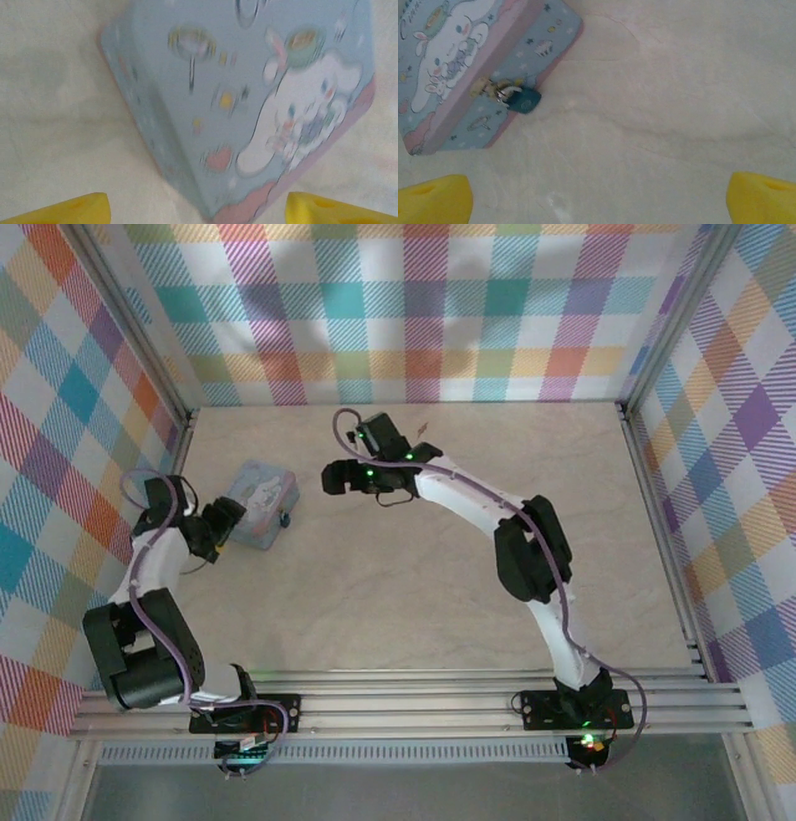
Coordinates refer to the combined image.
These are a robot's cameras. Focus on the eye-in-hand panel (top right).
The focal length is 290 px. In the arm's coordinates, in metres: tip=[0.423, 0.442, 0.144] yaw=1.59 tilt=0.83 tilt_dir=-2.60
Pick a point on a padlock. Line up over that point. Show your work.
Padlock: at (524, 99)
Going straight down, the gripper lands at: (683, 166)
Error right in the picture ≈ -0.128 m
Error up in the picture ≈ 0.054 m
Picture right, in the arm's axes = (cos(yaw), sin(yaw)) = (cos(1.59), sin(1.59)) = (-0.019, 1.000)
Picture up, in the arm's axes = (-sin(yaw), cos(yaw)) = (-1.000, -0.019)
Move = error right × picture right + error up × picture up = -0.128 × (-0.019, 1.000) + 0.054 × (-1.000, -0.019) = (-0.052, -0.129) m
Target = tip + move = (0.423, 0.442) + (-0.052, -0.129) = (0.371, 0.313) m
Distance to move = √((-0.052)² + (-0.129)²) = 0.139 m
Already lined up (within 0.02 m)? 0.139 ≥ 0.02, so no
